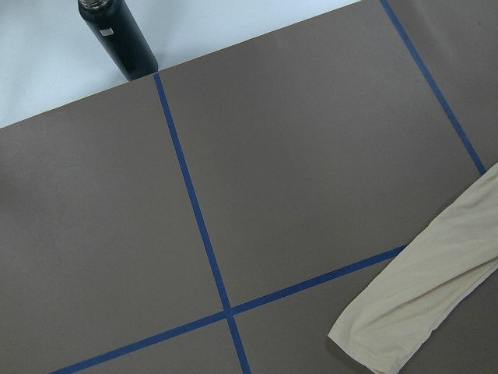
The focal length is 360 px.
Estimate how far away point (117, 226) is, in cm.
53.3
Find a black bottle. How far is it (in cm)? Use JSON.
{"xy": [110, 19], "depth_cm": 55.2}
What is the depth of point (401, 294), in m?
0.466
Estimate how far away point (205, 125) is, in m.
0.567
